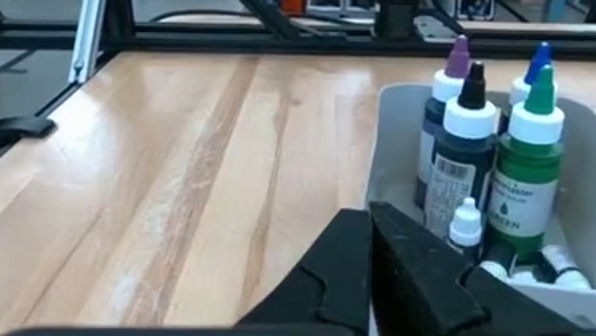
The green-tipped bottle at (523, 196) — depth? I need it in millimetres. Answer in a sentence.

In this image, the depth of the green-tipped bottle at (523, 196) is roughly 287 mm.

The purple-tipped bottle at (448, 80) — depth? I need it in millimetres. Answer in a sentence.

In this image, the depth of the purple-tipped bottle at (448, 80) is roughly 320 mm.

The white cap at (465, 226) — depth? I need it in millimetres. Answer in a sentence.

In this image, the depth of the white cap at (465, 226) is roughly 287 mm.

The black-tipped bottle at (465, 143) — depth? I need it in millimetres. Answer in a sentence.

In this image, the depth of the black-tipped bottle at (465, 143) is roughly 287 mm.

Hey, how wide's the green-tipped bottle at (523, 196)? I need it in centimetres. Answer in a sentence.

The breadth of the green-tipped bottle at (523, 196) is about 3.3 cm.

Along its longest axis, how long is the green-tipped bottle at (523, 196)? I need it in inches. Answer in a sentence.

Taking its longest dimension, the green-tipped bottle at (523, 196) measures about 4.1 in.

